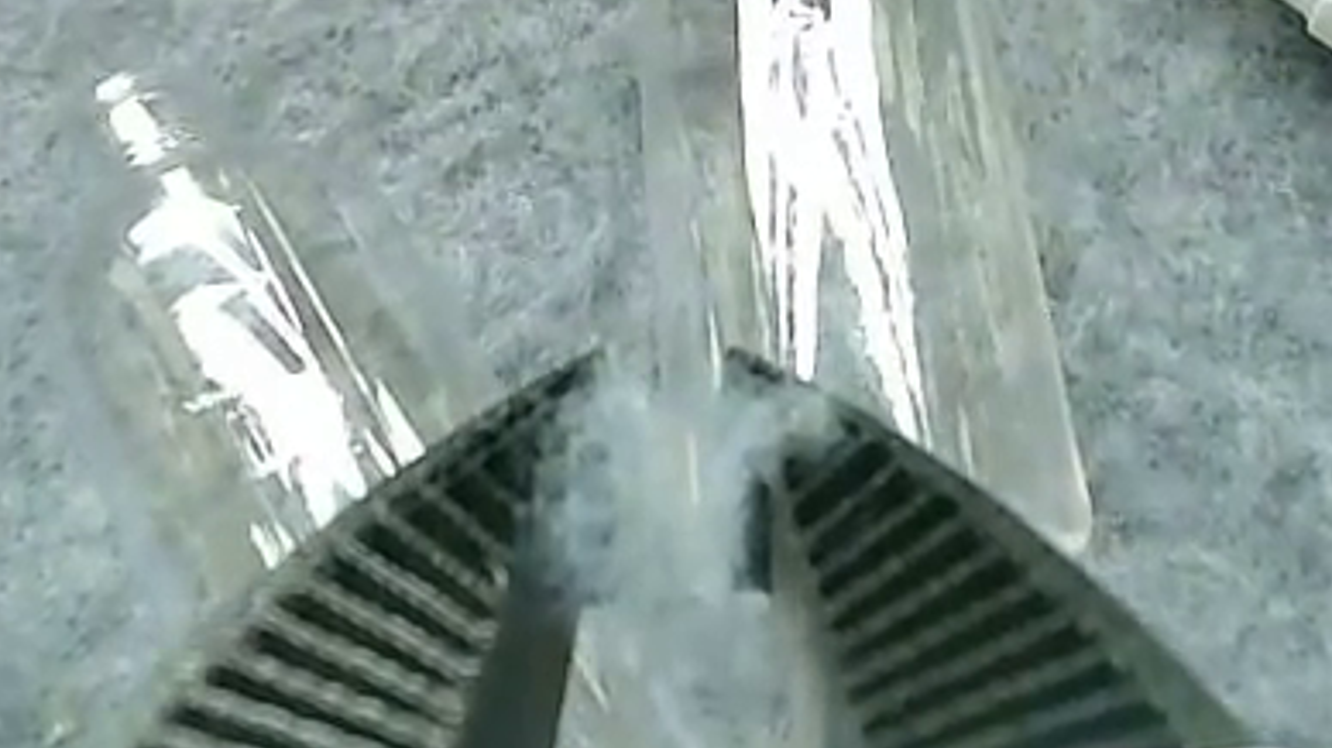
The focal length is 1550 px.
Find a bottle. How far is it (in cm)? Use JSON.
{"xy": [832, 152], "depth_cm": 15.8}
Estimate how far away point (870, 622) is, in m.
0.100
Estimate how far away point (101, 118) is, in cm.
21.8
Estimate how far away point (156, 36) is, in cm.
22.4
